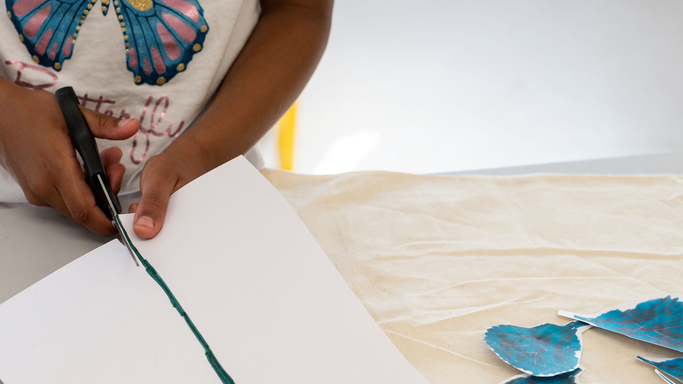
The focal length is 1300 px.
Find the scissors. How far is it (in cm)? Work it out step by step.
Position in the image: (92, 162)
Endpoints: (62, 87), (137, 264)
Apparent size = sqrt((137 - 62)**2 + (264 - 87)**2) = 192 px
Actual size ~ 12.2 cm
Distance = focal length * actual size / apparent size = 1300 * 12.2 / 192 = 82.6 cm
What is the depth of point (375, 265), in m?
0.86
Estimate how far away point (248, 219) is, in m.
0.82
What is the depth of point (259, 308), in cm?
79.0
